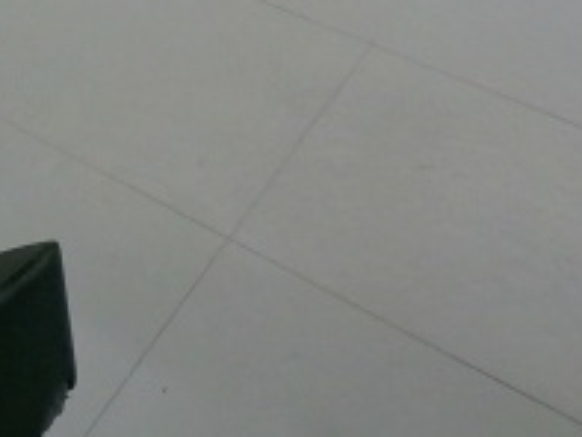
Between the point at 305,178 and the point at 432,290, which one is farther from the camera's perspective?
the point at 305,178

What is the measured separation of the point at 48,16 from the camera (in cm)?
25.8

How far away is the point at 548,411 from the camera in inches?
6.65

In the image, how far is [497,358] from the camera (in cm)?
17.7

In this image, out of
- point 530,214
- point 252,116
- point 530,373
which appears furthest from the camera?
point 252,116

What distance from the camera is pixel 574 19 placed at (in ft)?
0.77

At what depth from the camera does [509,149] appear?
21.0 cm

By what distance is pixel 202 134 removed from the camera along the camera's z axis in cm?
22.4

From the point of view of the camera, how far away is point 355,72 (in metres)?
0.23

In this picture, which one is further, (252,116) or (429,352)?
(252,116)

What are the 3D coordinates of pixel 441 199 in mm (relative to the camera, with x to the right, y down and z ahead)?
(48, -6, 203)

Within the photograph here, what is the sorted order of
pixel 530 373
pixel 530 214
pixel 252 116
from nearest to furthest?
pixel 530 373 < pixel 530 214 < pixel 252 116

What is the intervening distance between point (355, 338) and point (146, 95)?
117 mm

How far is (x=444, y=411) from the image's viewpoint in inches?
6.76

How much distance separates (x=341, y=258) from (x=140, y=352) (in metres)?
0.07

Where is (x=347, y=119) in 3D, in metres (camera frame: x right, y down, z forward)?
(0.020, -0.034, 0.222)

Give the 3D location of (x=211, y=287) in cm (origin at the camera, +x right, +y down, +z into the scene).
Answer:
(-2.4, 2.1, 19.6)

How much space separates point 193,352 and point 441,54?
13.7 centimetres

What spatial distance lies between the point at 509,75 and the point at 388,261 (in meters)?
0.09

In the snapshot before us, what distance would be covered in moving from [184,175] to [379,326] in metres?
0.08

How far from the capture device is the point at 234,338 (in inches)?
7.38

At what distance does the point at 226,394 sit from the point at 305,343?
0.03 m

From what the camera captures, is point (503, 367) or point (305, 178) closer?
point (503, 367)
